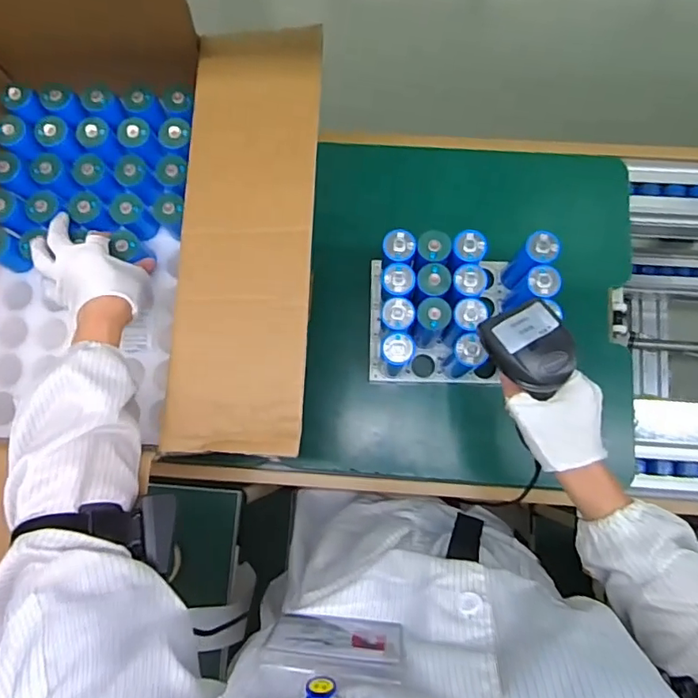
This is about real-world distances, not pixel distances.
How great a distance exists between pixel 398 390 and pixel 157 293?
1.156ft

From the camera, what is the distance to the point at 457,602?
16.78 inches

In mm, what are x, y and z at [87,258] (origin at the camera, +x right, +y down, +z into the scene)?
(-289, -100, 591)

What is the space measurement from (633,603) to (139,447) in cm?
47.6

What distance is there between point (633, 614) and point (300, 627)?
0.998 ft

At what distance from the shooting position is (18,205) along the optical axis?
2.136ft

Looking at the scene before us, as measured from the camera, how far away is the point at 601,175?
833 millimetres

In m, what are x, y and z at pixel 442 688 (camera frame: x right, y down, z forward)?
(0.059, 0.214, 0.336)

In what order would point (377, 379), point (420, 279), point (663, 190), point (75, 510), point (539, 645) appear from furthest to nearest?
point (663, 190)
point (377, 379)
point (420, 279)
point (75, 510)
point (539, 645)

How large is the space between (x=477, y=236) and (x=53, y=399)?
48.8 centimetres

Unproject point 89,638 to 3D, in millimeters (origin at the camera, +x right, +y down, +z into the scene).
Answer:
(-162, 180, 333)

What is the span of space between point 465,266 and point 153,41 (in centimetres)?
45.7

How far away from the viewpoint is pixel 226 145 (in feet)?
1.912

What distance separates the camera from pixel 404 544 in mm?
547

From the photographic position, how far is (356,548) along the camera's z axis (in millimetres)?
588

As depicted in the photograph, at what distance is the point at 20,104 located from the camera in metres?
0.666

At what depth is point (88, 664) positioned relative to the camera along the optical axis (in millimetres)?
320

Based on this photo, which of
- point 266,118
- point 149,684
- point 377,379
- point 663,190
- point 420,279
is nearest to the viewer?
point 149,684

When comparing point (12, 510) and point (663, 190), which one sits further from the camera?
point (663, 190)

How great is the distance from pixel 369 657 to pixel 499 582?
0.140 metres

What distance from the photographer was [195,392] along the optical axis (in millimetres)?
534

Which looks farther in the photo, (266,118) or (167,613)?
(266,118)

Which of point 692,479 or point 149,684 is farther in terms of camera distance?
point 692,479
